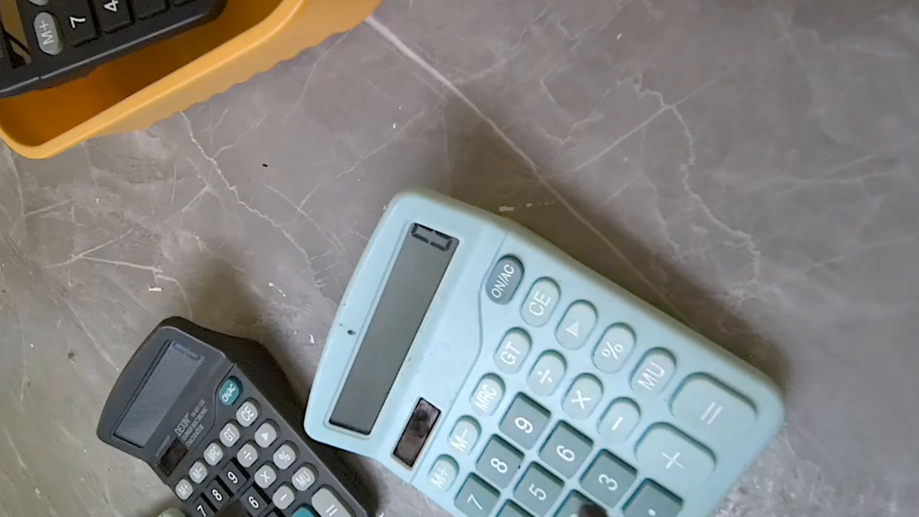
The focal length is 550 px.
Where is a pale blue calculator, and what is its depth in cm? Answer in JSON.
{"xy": [502, 374], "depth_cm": 21.2}
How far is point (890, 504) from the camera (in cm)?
17.6
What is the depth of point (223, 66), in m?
0.20
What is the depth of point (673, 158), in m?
0.19
